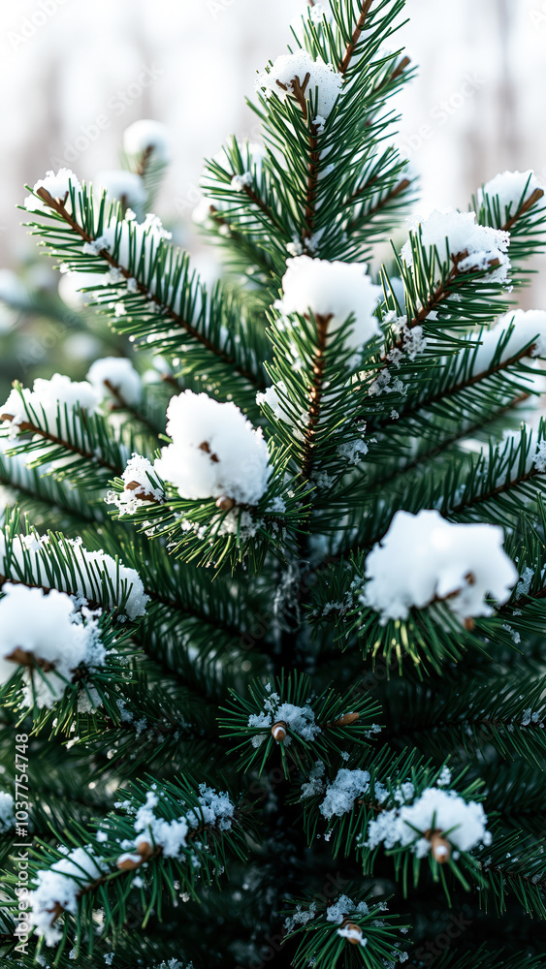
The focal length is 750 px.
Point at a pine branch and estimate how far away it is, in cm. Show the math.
Location: (144, 289)
Opposite edges: (38, 192), (261, 386)
Size in pixels = √((261 − 38)² + (386 − 192)²) = 296 px
True size ≈ 13.0 cm
Depth = focal length × true size / size in pixels = 750 × 13.0 / 296 = 32.9 cm
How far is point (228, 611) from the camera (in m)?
0.37
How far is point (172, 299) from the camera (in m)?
0.34
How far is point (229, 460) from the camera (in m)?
0.23
